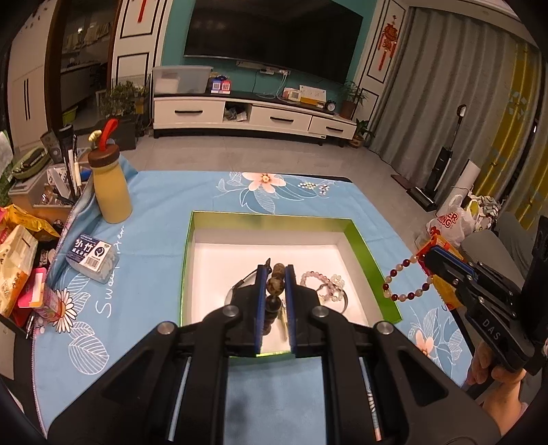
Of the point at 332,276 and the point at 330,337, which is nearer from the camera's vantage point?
the point at 330,337

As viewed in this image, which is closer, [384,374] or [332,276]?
[384,374]

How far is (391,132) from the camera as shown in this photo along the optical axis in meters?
2.21

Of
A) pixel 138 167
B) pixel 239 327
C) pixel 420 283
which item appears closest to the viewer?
pixel 239 327

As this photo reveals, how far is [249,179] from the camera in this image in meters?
0.52

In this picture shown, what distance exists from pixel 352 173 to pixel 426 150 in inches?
39.76

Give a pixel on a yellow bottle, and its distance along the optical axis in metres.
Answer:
(109,184), 0.277 metres

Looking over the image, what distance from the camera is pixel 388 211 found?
4.915 ft

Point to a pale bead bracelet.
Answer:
(325, 281)

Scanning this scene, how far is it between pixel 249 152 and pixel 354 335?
1698mm

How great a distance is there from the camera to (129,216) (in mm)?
342

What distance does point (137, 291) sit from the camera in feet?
0.80

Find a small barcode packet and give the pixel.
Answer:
(90, 256)

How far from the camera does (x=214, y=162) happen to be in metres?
1.44

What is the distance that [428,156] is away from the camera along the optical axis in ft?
5.84

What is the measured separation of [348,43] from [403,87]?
900mm

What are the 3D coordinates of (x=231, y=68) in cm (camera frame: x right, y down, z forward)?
(-40.0, -138.0, 157.5)

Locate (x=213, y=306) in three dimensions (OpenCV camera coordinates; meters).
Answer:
(-0.084, 0.124, 0.264)

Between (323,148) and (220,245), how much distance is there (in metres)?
2.02

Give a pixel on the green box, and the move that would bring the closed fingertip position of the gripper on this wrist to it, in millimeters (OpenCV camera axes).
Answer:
(363, 246), offset (149, 14, 195)

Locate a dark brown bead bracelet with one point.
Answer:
[276,286]

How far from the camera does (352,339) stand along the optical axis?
0.06 m

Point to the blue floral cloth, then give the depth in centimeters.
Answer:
(137, 274), 26.5 centimeters
